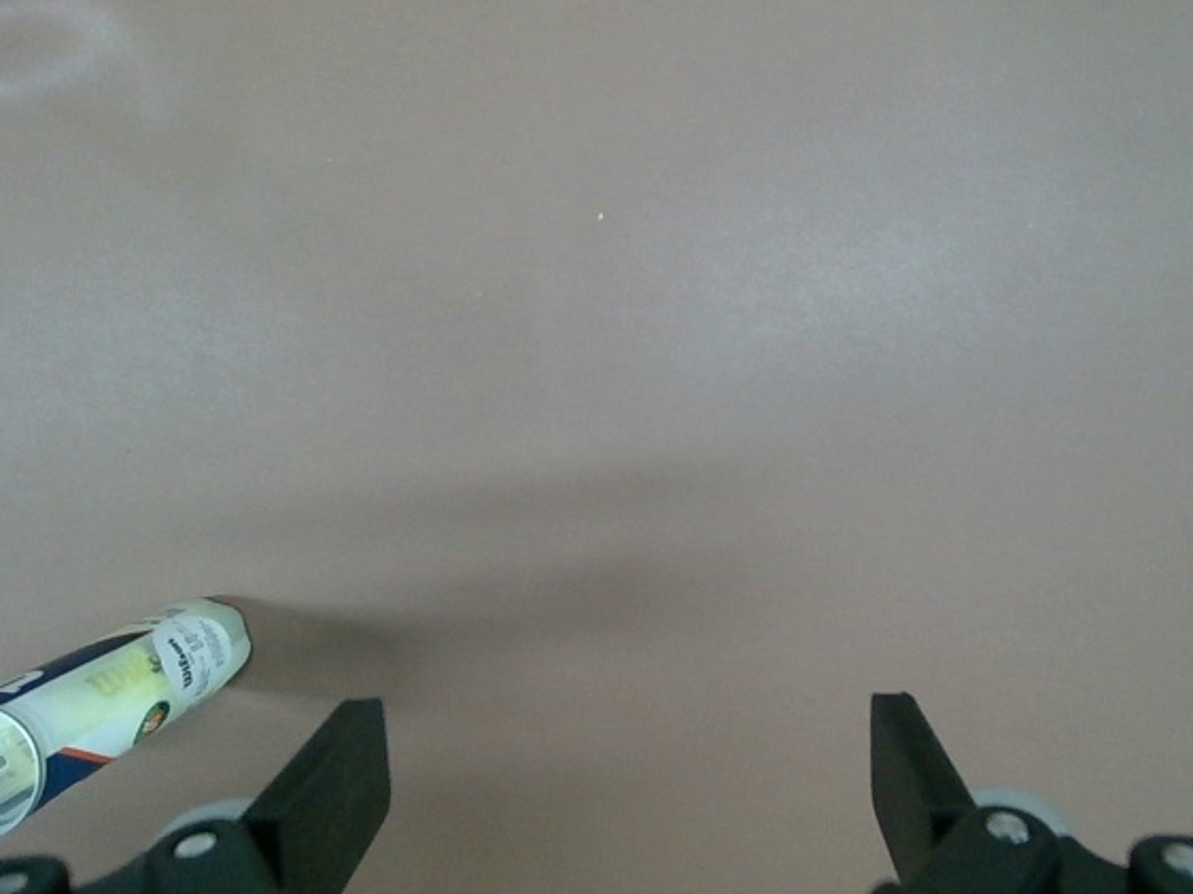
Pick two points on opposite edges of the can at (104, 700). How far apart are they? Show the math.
Real size ~ 6.9 cm
Edge pixels: (73, 652), (134, 744)
Size in pixels = sqrt((134 - 73)**2 + (744 - 652)**2) = 110 px
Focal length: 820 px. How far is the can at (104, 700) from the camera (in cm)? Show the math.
Depth = focal length * real size / size in pixels = 820 * 6.9 / 110 = 51.4 cm
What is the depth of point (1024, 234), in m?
0.593
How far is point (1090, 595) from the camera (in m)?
0.606
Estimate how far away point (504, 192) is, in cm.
61.1
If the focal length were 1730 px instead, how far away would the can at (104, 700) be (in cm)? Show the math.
Depth = focal length * real size / size in pixels = 1730 * 6.9 / 110 = 108.5 cm
